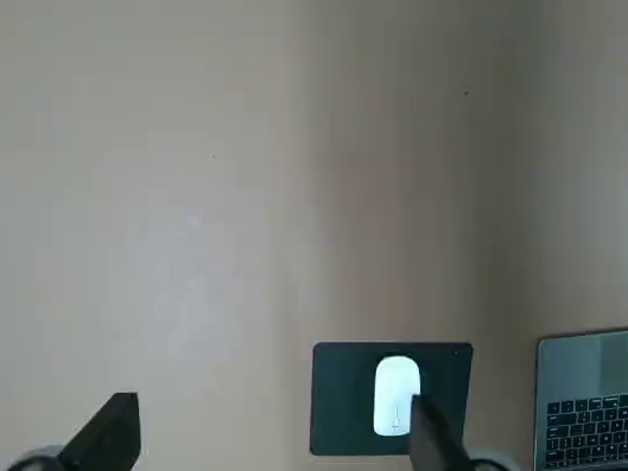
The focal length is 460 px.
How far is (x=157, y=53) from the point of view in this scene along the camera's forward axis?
0.506 metres

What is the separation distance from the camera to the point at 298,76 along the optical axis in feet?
1.711

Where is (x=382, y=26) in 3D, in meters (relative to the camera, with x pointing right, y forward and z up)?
(0.076, 0.519, 0.231)

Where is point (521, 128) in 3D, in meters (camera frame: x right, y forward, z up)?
(0.244, 0.551, 0.125)

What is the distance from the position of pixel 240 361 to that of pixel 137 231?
0.203 metres

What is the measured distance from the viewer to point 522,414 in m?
0.618

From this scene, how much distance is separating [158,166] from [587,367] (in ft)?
1.977

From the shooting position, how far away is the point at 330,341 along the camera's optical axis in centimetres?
57.9

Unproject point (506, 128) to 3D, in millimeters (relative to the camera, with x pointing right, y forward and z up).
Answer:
(225, 549, 125)

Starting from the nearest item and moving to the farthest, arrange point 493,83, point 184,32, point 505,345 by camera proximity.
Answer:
point 184,32
point 493,83
point 505,345

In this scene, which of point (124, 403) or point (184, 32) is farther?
point (184, 32)

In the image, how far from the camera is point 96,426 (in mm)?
114

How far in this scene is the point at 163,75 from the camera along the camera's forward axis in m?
0.510

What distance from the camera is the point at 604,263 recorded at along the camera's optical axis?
0.588 metres

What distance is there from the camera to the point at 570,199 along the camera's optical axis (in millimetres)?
570

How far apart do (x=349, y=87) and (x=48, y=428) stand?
0.566m

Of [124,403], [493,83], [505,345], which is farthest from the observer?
[505,345]

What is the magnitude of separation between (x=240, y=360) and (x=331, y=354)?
0.116 meters

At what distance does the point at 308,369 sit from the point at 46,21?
1.632 feet

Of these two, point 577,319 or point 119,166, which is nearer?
point 119,166

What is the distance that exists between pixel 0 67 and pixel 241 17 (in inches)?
10.54

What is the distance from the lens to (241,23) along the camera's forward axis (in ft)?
1.664
